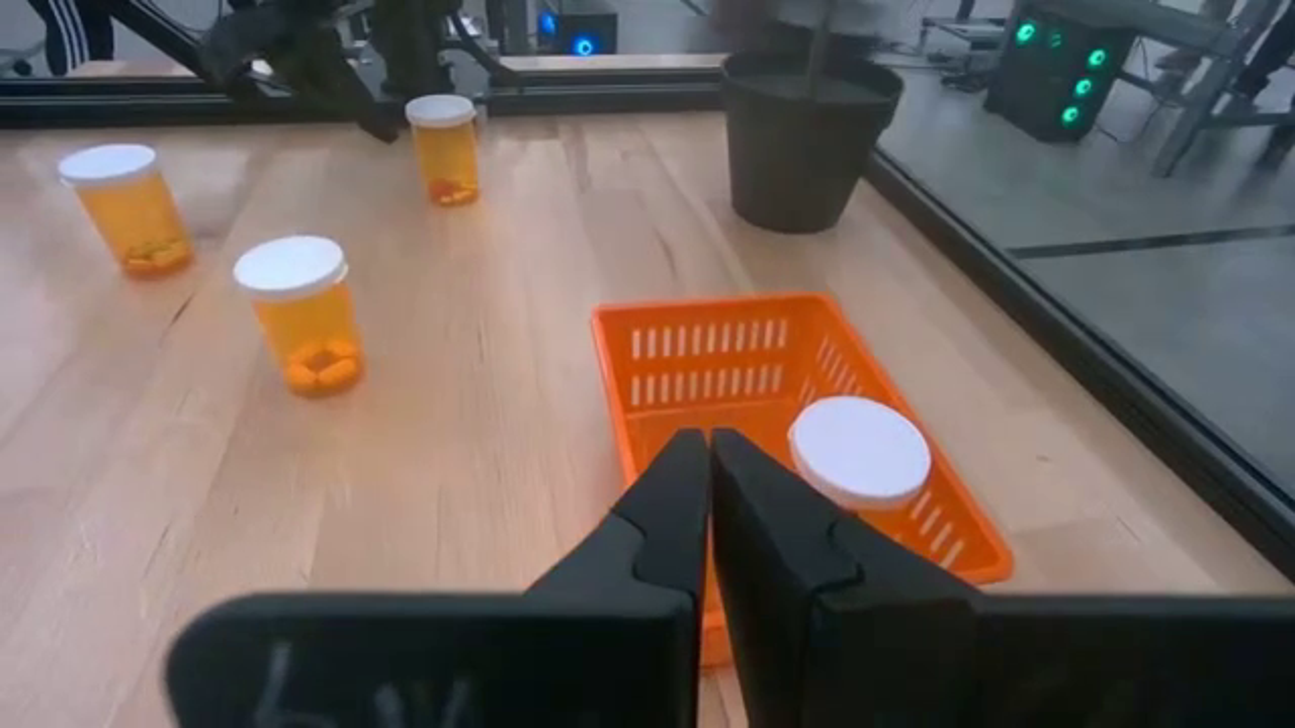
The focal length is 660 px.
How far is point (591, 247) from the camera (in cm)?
43.4
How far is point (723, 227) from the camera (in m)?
0.465
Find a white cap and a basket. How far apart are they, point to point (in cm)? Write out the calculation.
White cap: pixel (860, 453), depth ≈ 21.8 cm
Basket: pixel (721, 362), depth ≈ 31.3 cm
Gap across the image ≈ 4.7 cm
Depth gap = 31.3 - 21.8 = 9.5 cm
Total distance = √(gap across the image² + depth gap²) = √(4.7² + 9.5²) = 10.6 cm
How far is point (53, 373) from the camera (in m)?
0.319
